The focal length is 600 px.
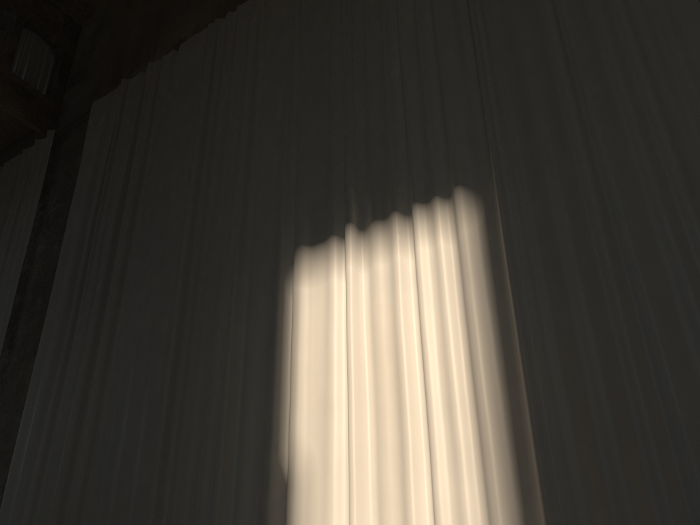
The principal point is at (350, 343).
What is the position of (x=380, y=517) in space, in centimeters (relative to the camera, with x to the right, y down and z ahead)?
(22, 123, 425)

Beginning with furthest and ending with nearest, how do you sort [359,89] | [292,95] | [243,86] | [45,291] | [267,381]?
[45,291]
[243,86]
[292,95]
[359,89]
[267,381]

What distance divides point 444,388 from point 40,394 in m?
5.25

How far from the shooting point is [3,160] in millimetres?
11127

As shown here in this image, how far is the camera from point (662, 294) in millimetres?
3708

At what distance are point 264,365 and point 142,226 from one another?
10.2ft

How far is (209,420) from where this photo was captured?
18.0 feet

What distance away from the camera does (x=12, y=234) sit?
369 inches

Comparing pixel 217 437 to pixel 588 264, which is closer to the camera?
pixel 588 264

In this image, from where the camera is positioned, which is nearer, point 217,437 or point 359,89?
point 217,437

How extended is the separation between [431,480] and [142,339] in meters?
3.76

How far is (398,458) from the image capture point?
4.34 m

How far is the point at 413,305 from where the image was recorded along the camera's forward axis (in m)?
4.79

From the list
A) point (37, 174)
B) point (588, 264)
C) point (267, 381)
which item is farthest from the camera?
point (37, 174)

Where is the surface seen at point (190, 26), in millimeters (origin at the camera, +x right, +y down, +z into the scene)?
(-2364, -4701, 8897)

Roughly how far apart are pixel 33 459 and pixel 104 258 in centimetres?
251

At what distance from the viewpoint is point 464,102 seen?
521 cm

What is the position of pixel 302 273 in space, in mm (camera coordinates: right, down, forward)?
(-433, -638, 5477)

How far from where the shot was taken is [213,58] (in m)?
7.81

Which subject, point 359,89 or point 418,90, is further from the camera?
point 359,89

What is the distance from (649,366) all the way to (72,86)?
1073cm

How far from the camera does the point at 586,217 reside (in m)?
4.15

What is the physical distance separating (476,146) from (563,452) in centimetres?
264
